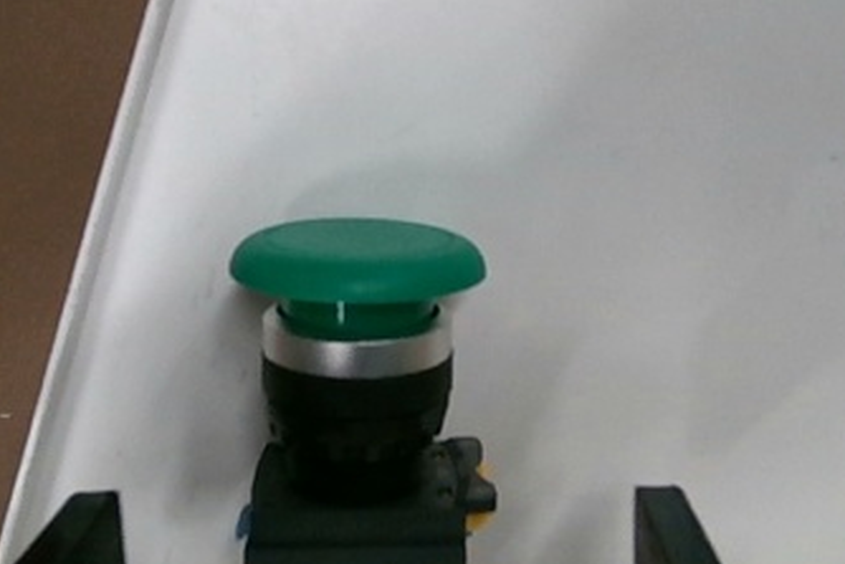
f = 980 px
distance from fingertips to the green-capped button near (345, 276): 0.050 m
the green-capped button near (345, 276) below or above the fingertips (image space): above
